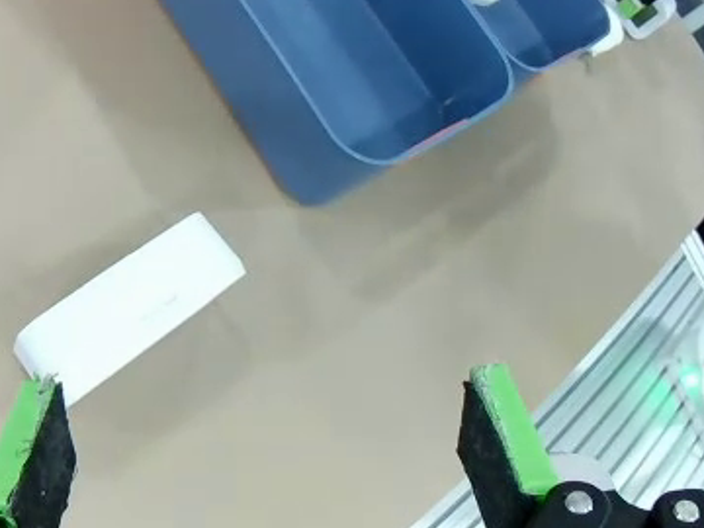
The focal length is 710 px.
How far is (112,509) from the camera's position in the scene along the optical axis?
0.402 meters

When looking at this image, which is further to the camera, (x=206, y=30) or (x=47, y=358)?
(x=206, y=30)

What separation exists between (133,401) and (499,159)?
40.1 cm

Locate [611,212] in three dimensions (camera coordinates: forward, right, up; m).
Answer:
(0.714, 0.274, 0.050)

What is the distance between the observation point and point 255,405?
0.468 m

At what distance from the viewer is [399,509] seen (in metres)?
0.497

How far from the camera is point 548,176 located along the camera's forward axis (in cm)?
68.0

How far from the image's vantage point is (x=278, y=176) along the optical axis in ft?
1.708

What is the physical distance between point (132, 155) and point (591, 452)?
0.626 metres

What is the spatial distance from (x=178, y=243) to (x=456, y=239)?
0.272m

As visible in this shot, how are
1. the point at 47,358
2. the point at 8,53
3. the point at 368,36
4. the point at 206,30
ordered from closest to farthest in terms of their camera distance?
the point at 47,358
the point at 8,53
the point at 206,30
the point at 368,36

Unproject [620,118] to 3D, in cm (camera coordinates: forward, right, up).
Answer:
(77.9, 31.8, 16.3)

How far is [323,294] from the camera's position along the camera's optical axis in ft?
1.700

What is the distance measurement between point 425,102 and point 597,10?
227mm

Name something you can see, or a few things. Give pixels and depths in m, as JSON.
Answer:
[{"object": "white bar", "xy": [132, 306], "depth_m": 0.376}]

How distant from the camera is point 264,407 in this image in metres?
0.471

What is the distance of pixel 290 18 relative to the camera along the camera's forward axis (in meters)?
0.574

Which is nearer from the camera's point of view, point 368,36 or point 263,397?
point 263,397
